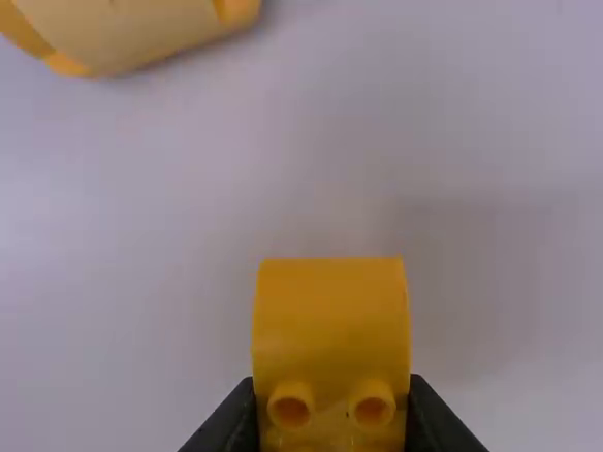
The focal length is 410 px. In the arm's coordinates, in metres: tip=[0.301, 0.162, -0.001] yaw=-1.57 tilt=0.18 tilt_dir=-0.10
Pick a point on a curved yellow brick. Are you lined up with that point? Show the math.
Curved yellow brick: pixel (330, 318)
Going straight down, the gripper lands at: (334, 399)
Gap right in the picture ≈ -0.001 m
Gap up in the picture ≈ 0.025 m
Picture right, in the arm's axes = (cos(yaw), sin(yaw)) = (cos(-1.57), sin(-1.57)) = (0.001, -1.000)
Picture up, in the arm's axes = (-sin(yaw), cos(yaw)) = (1.000, 0.001)
Move = gap right × picture right + gap up × picture up = -0.001 × (0.001, -1.000) + 0.025 × (1.000, 0.001) = (0.025, 0.001) m
Goal = tip + move = (0.301, 0.162) + (0.025, 0.001) = (0.326, 0.163) m
Length of the move = √(0.025² + 0.001²) = 0.025 m
Lined up (within 0.02 m)? 0.025 ≥ 0.02, so no
